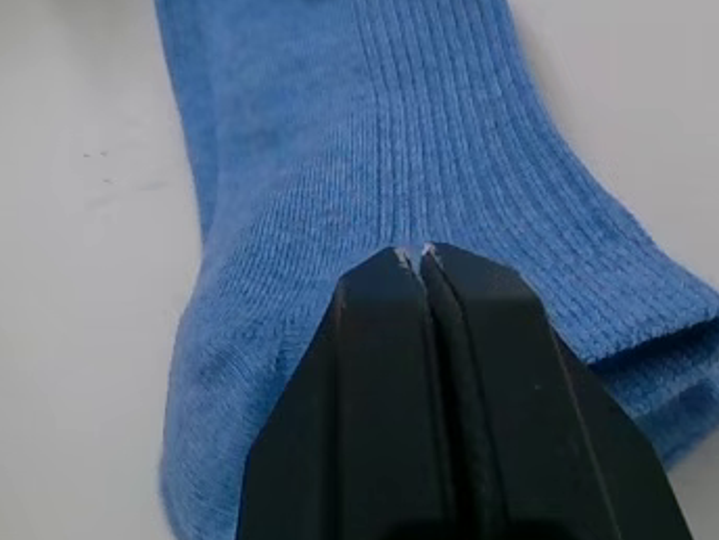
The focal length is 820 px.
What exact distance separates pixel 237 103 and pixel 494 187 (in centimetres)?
7.2

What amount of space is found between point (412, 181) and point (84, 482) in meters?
0.086

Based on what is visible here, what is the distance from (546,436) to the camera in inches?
2.49

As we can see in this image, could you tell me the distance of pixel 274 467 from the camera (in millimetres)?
66

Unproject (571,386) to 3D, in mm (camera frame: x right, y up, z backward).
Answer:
(17, -9, -68)

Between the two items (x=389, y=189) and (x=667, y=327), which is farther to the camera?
(x=389, y=189)

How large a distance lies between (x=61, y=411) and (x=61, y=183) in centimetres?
6.4

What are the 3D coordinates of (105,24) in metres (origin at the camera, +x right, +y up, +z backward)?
(-0.077, 0.074, -0.241)

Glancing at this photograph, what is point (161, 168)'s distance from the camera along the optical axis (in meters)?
0.204

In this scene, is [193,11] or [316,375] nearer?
[316,375]

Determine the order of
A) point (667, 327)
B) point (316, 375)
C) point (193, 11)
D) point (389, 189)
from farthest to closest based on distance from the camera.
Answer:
point (193, 11) → point (389, 189) → point (667, 327) → point (316, 375)

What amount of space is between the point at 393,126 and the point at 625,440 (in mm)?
115

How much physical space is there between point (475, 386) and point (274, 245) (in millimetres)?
87

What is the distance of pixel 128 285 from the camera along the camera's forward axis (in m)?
0.186

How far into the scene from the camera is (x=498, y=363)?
2.71 inches

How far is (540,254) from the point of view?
0.461 feet

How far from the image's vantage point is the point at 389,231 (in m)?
0.150

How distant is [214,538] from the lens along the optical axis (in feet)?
0.431

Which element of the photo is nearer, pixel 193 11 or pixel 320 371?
pixel 320 371

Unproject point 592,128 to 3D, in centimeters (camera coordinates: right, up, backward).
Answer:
(5.4, 3.2, -18.6)

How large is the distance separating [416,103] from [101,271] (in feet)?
0.269

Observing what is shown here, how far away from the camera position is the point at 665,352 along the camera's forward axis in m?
0.129

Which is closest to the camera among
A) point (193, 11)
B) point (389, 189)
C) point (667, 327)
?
point (667, 327)
